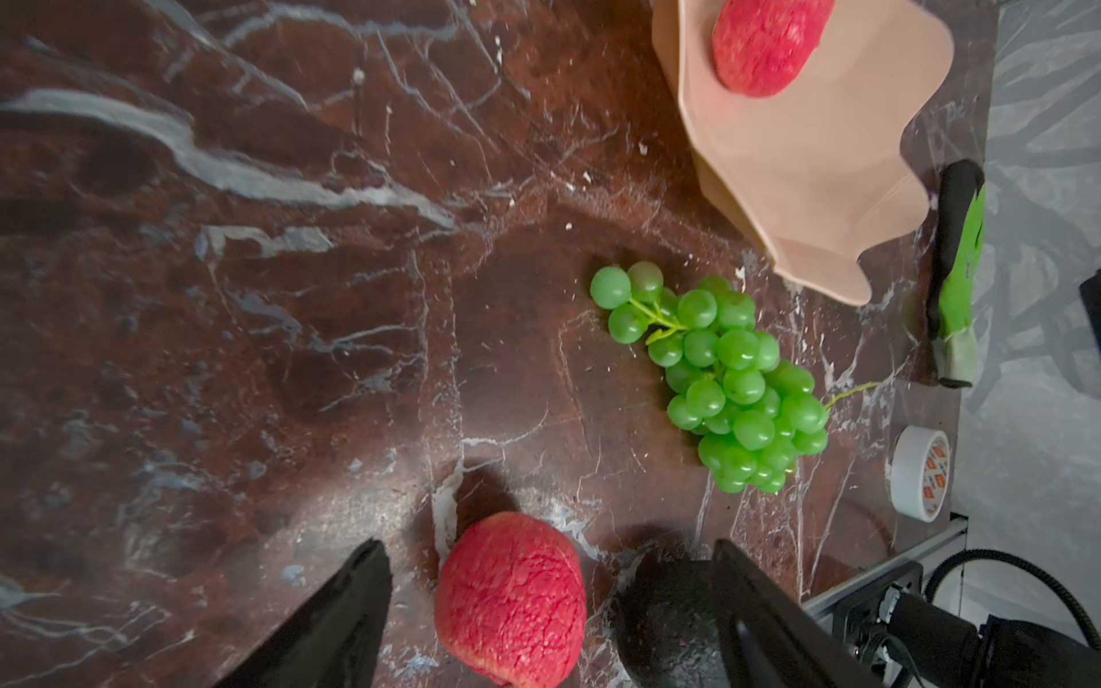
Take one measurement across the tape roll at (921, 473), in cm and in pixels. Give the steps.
Actual span: about 9.0 cm
Edge pixels: (910, 516), (929, 428)
Span in the image = sqrt((929 - 910)^2 + (516 - 428)^2) = 90 px
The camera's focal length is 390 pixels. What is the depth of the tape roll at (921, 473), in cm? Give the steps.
Distance = focal length * actual span / span in the image = 390 * 9.0 / 90 = 39.0 cm
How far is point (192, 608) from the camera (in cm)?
12.1
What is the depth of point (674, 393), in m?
0.229
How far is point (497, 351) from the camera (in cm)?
17.0
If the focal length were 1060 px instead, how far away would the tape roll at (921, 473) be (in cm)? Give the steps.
Distance = focal length * actual span / span in the image = 1060 * 9.0 / 90 = 106.0 cm
